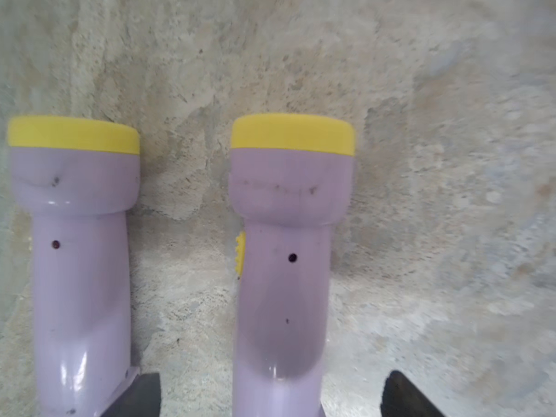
Along the gripper's pointing direction, the twin @ (77, 277) lies ahead of the fingertips by 1.3 in.
For the fingers to line up with the twin @ (77, 277), the hand should shift 3.0 in to the left.
On the wrist cam picture, the twin @ (77, 277) is away from where the fingers aim, vertically, by 0.5 in up.
